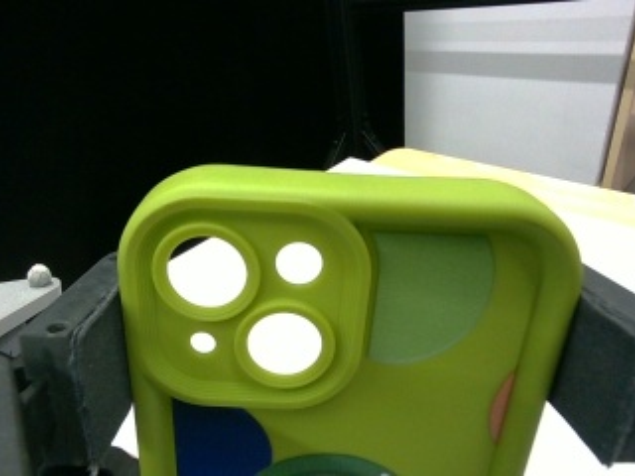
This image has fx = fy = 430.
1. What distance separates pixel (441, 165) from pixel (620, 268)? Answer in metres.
Straight line: 0.26 meters.
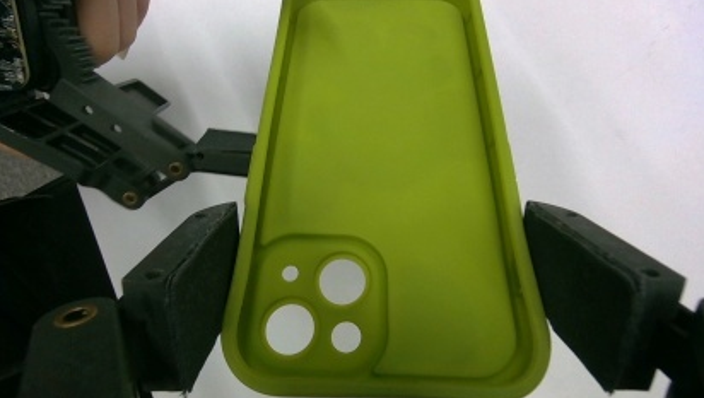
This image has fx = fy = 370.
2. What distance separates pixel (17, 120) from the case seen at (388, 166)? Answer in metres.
Straight line: 0.13 meters.
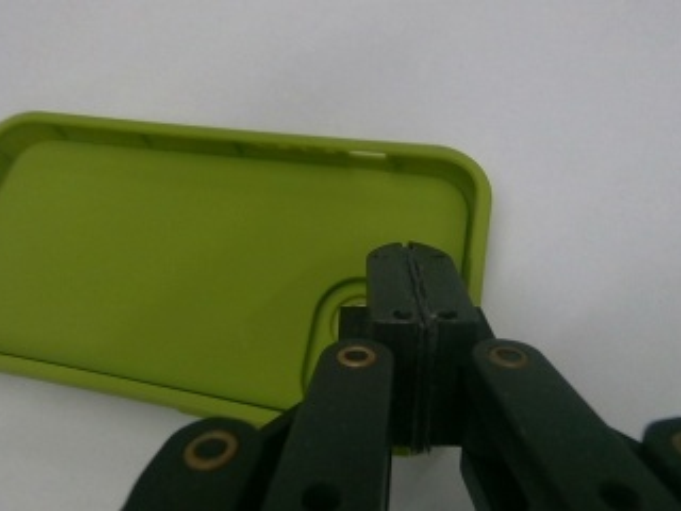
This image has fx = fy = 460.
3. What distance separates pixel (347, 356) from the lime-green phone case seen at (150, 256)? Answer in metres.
Straight line: 0.09 meters.
